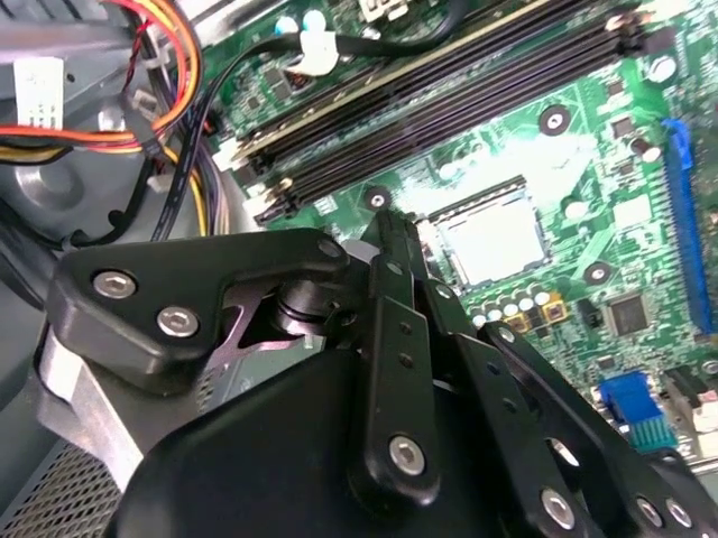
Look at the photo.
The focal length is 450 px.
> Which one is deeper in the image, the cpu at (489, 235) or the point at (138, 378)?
cpu at (489, 235)
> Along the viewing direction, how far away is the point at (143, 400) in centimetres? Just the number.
6.8
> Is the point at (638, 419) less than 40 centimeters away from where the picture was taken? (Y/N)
Y
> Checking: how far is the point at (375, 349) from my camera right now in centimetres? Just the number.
8.3
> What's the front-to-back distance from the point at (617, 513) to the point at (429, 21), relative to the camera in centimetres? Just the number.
7.8
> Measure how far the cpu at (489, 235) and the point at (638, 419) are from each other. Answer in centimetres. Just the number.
11.8
